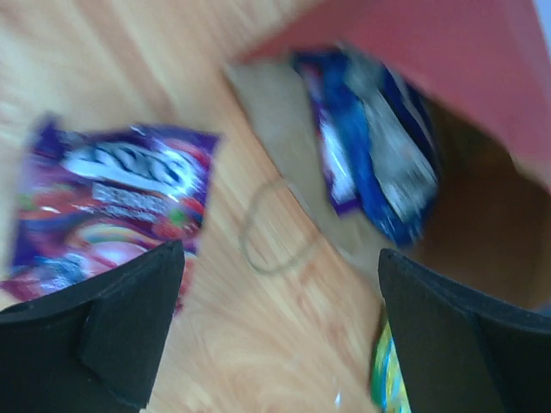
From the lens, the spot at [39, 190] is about 8.2in away.
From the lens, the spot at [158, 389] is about 11.0in away.
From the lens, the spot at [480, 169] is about 18.6in away.
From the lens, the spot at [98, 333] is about 3.2in away.
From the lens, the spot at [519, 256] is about 13.6in away.
